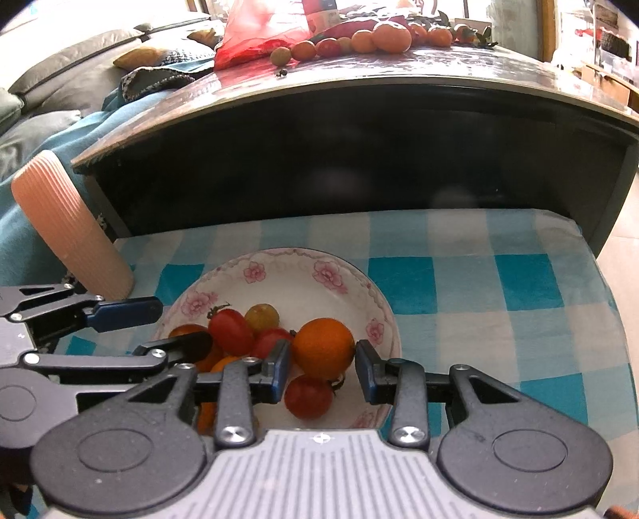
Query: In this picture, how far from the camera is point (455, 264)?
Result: 233 mm.
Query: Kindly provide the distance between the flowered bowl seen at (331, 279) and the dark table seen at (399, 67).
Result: 181 mm.
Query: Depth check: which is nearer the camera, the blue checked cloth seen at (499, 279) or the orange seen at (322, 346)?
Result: The orange.
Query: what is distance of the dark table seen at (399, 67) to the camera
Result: 188 mm.
